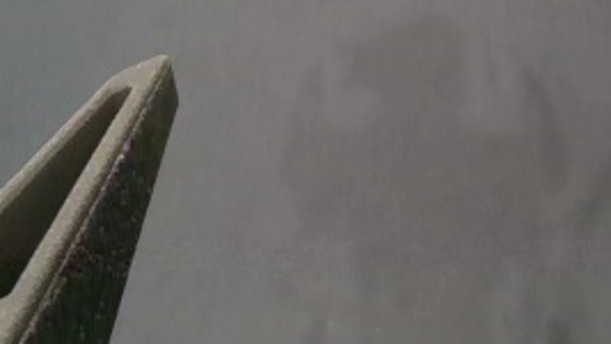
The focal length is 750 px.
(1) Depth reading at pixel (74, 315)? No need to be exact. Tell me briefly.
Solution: Estimated at 88 mm.
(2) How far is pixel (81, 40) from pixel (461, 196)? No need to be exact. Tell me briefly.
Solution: Estimated: 209 mm.
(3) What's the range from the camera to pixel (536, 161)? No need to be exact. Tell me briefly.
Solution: The depth is 337 mm.
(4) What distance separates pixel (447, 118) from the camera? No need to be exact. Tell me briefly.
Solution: Estimated at 350 mm.
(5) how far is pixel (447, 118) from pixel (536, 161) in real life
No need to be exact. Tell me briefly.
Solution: I get 47 mm.
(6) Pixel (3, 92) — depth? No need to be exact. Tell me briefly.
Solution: Somewhere near 391 mm.
